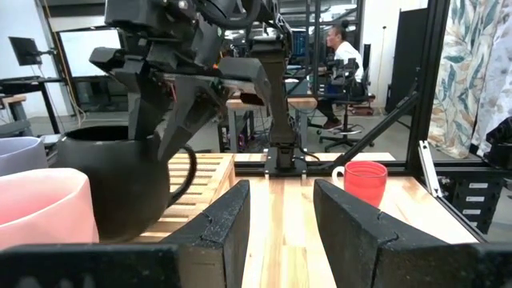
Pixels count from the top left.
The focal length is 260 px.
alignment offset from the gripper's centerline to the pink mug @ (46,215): 0.14 meters left, 0.04 meters down
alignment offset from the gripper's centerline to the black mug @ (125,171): 0.13 meters left, 0.04 meters down
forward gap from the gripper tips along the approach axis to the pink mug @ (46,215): 0.03 meters
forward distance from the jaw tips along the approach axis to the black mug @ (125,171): 0.11 meters
